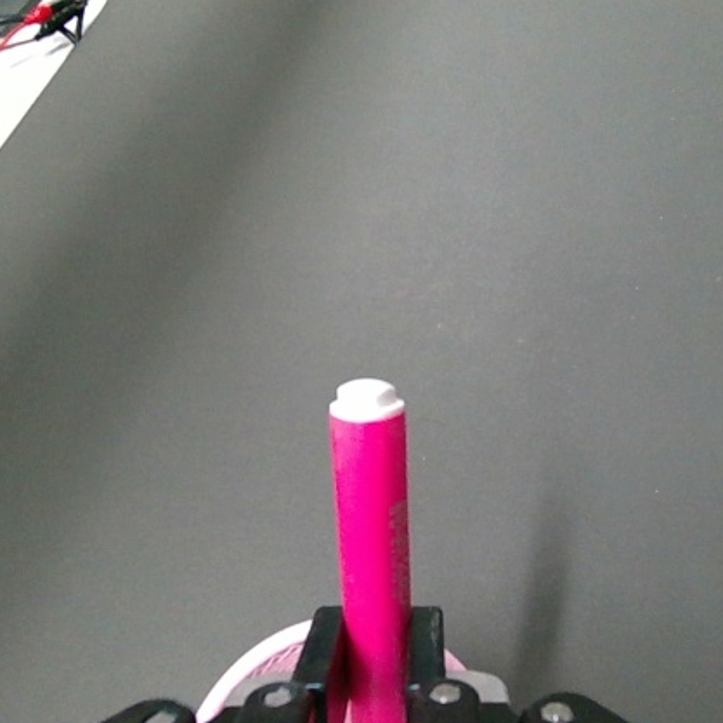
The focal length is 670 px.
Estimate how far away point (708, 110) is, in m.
0.42
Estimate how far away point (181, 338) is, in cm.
38.2
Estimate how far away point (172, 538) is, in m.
0.32
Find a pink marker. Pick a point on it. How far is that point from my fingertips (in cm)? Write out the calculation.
Where the fingertips would meet: at (381, 677), depth: about 16.4 cm
Pink marker: at (371, 573), depth: about 13.9 cm
Forward = object depth - fingertip depth = 13.9 - 16.4 = -2.5 cm
Right of the fingertips: about 0.0 cm
Down from the fingertips: about -3.1 cm
Straight-line distance = sqrt(forward^2 + right^2 + down^2) = sqrt((-2.5)^2 + 0.0^2 + (-3.1)^2) = 4.0 cm
